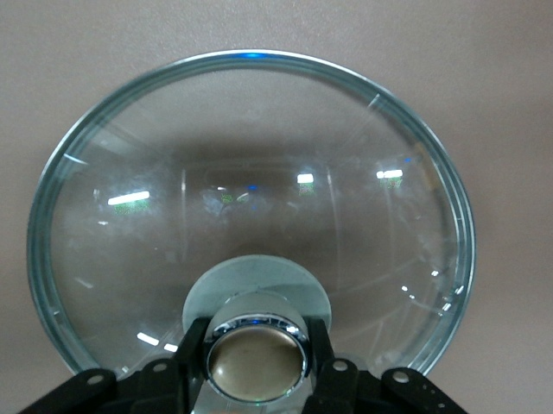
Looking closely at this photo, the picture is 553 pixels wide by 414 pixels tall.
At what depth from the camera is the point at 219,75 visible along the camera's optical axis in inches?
6.25

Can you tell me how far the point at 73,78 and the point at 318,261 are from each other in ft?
0.505

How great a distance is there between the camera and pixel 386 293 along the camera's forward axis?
0.203m

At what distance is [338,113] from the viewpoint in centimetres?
16.9

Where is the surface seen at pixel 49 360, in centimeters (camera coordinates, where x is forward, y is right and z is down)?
(19.9, -13.8, 9.0)

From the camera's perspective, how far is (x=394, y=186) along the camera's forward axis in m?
0.184

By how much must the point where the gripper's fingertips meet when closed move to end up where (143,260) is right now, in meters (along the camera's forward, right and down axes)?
(0.019, -0.064, -0.035)

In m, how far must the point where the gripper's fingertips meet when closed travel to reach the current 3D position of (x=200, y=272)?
0.048

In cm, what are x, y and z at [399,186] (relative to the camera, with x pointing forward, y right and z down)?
(18.4, 6.6, -1.3)

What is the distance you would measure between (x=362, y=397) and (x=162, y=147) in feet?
0.453

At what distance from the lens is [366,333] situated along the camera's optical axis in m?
0.210

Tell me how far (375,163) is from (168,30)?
4.75 inches

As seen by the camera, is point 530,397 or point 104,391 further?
point 530,397

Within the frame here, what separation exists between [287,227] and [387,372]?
87mm

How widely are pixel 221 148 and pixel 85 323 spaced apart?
0.130 metres

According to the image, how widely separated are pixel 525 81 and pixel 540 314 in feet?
0.508

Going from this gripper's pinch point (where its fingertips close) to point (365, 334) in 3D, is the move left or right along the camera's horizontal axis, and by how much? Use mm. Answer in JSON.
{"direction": "right", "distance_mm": 65}

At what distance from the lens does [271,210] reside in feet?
0.570

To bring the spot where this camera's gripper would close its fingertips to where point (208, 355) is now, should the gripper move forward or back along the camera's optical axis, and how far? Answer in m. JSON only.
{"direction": "back", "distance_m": 0.031}

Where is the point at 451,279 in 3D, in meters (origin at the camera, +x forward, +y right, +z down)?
(0.203, 0.105, 0.042)

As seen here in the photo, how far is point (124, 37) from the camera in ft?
0.500

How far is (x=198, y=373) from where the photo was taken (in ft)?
0.448

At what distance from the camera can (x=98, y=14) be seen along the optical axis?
14.9 centimetres

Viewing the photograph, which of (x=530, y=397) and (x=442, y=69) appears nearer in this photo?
(x=442, y=69)

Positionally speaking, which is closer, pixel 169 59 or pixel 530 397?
pixel 169 59

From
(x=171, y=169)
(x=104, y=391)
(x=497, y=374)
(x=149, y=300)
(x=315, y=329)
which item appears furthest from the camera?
(x=497, y=374)

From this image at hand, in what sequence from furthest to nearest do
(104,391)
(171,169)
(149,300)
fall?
(149,300)
(171,169)
(104,391)
